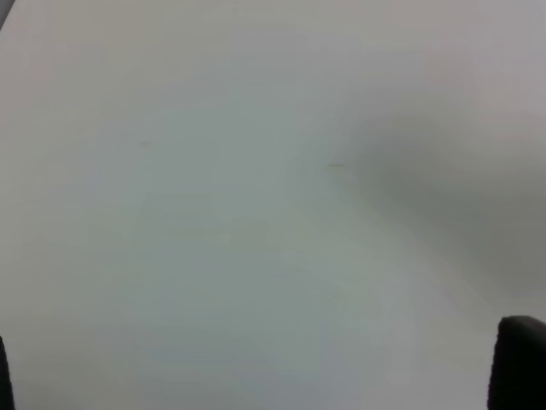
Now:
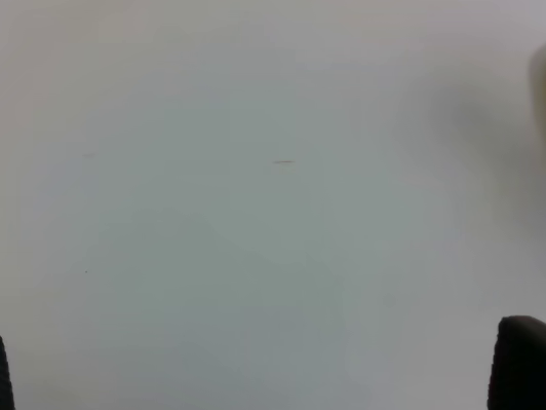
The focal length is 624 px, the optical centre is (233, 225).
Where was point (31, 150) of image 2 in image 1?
[91, 132]
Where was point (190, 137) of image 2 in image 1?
[247, 131]
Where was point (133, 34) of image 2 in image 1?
[200, 25]
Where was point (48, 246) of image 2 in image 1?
[100, 227]
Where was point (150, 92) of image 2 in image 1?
[211, 84]
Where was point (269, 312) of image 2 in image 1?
[312, 314]
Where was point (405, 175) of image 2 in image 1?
[464, 188]
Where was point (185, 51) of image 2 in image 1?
[249, 46]
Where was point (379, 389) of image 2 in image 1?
[418, 403]
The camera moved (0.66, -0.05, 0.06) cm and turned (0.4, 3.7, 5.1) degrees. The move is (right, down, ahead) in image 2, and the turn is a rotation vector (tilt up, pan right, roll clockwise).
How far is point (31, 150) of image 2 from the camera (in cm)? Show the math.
Same point in image 1: (91, 132)
Lens distortion: small
Corrected for the turn = (91, 132) rotated by (-0.4, -3.7, -5.1) degrees = (40, 150)
Disparity in x = 40 - 31 = 9 px, too small to triangulate
Estimated depth ~ 46.7 cm
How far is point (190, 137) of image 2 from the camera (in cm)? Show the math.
Same point in image 1: (247, 131)
Lens distortion: small
Corrected for the turn = (247, 131) rotated by (-0.4, -3.7, -5.1) degrees = (199, 136)
Disparity in x = 199 - 190 = 9 px, too small to triangulate
Estimated depth ~ 47.1 cm
